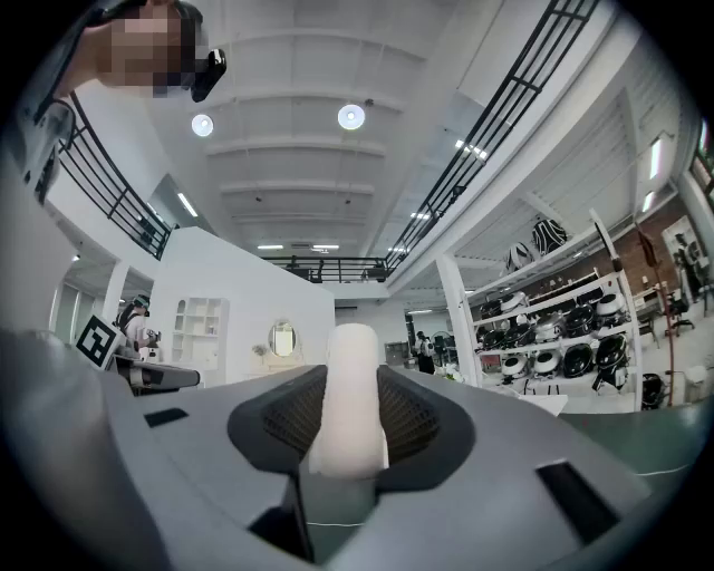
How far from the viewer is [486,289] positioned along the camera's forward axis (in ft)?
6.44

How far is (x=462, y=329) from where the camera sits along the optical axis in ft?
7.22

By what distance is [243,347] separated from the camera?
2.42 m

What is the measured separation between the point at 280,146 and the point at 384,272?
5026mm

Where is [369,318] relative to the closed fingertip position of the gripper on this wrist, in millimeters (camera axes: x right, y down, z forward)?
(493, 1138, 5650)

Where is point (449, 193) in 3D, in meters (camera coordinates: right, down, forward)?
(1.644, -1.600, 2.548)

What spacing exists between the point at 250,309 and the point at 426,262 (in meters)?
3.33

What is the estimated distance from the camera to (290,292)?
293.1 cm

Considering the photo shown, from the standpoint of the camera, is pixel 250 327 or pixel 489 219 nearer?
pixel 489 219

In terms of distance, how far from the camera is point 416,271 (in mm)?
3425

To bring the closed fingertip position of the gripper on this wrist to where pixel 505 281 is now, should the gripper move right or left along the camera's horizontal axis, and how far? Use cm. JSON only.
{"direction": "right", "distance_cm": 185.9}

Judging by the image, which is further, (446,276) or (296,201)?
(296,201)

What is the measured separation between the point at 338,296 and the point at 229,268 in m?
2.79

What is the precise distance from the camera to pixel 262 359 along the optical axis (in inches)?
95.43

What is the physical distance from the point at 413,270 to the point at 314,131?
15.613 ft

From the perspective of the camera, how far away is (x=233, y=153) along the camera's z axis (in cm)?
372.9

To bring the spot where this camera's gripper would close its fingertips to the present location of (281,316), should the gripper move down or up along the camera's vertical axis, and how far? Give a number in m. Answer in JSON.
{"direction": "down", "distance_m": 0.502}

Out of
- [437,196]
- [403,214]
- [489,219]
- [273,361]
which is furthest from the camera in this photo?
[403,214]

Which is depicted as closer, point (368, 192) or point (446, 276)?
point (446, 276)

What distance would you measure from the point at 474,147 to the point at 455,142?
3398mm

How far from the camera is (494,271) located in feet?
12.52

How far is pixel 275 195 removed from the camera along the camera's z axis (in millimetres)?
5432

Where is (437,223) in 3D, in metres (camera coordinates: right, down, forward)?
(1.366, -1.008, 2.562)

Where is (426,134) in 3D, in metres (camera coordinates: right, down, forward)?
(1.564, -3.307, 2.833)

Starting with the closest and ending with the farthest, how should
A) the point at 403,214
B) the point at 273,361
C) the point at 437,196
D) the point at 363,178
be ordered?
1. the point at 273,361
2. the point at 437,196
3. the point at 363,178
4. the point at 403,214

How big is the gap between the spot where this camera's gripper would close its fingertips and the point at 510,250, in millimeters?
2445

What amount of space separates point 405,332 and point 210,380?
5603 mm
